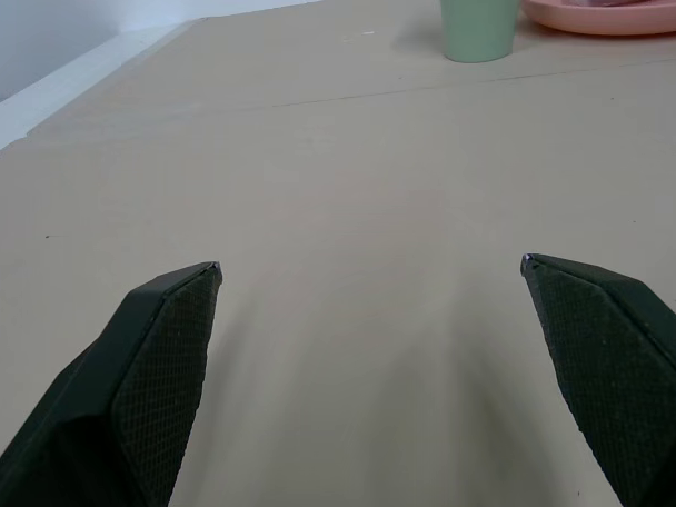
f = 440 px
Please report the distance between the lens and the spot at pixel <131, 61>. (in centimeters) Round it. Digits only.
56

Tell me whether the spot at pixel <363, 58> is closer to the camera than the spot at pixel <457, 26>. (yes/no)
No.

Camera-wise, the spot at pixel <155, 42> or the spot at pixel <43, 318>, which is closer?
spot at pixel <43, 318>

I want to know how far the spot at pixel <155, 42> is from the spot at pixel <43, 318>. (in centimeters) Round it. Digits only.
57

